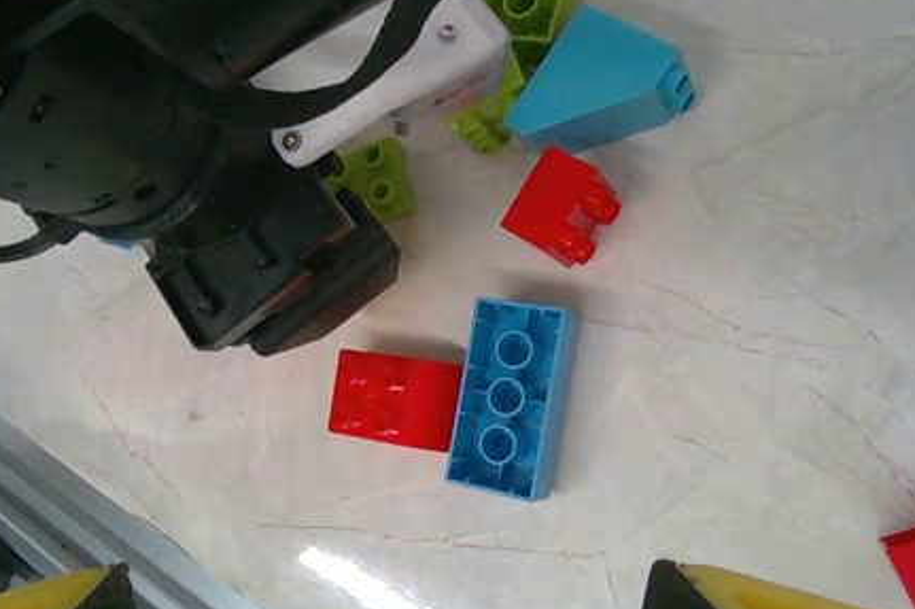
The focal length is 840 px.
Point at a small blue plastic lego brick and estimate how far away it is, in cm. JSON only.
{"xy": [523, 344], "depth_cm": 28.1}
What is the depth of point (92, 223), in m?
0.21
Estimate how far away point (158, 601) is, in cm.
35.7
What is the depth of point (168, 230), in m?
0.23
